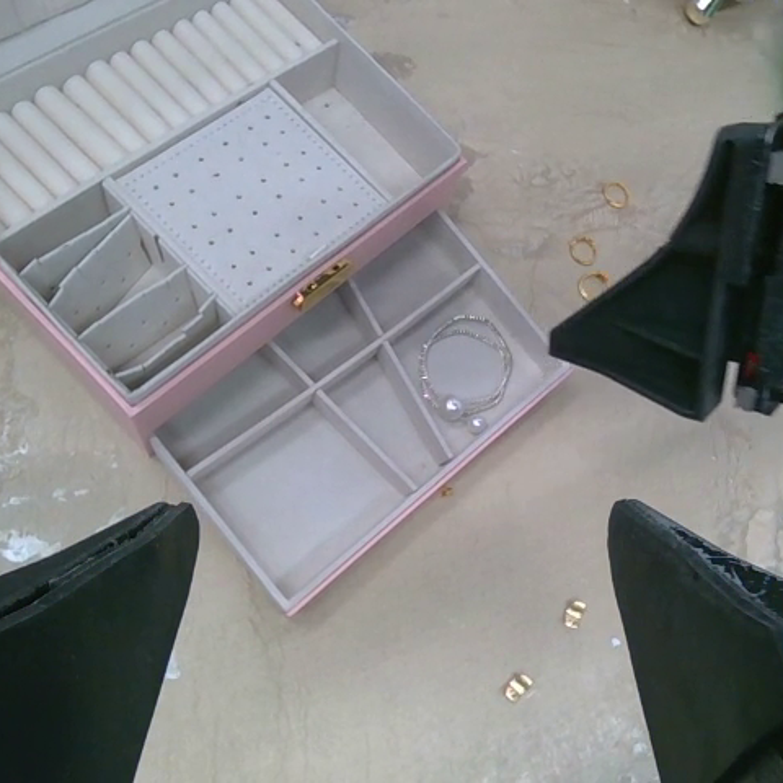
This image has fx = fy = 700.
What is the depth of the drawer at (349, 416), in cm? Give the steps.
True span ≈ 21.9 cm
Endpoints: (219, 527), (503, 287)
Span in pixels = sqrt((503 - 219)^2 + (527 - 287)^2) = 372 px
Distance from the camera = focal length * true span / span in pixels = 700 * 21.9 / 372 = 41.2 cm
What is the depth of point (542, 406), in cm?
45.1
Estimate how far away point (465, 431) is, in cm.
42.3
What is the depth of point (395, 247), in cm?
44.5
